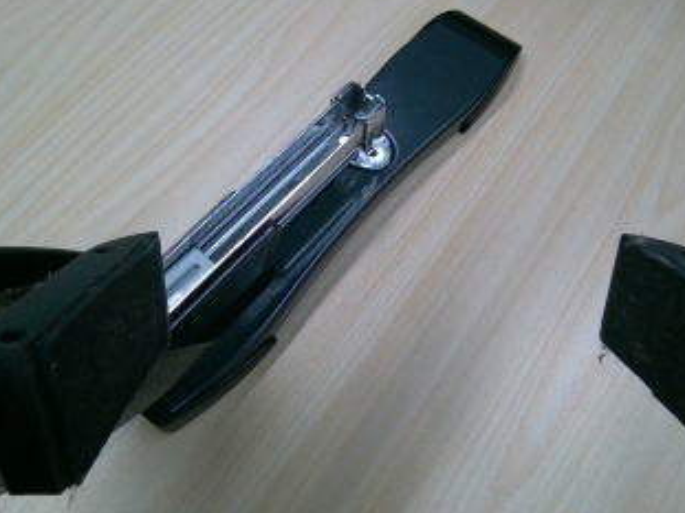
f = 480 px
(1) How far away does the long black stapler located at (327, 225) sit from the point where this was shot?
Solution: Around 192 millimetres
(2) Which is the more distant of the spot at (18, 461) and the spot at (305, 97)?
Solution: The spot at (305, 97)
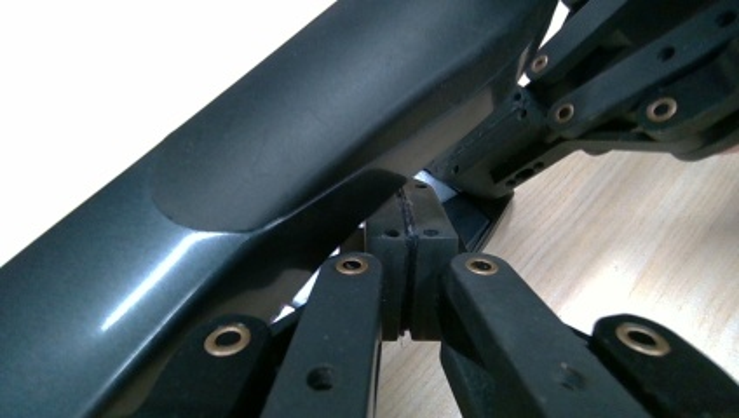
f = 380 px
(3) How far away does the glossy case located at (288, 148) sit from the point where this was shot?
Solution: Around 63 millimetres
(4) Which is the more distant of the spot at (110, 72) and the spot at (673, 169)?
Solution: The spot at (110, 72)
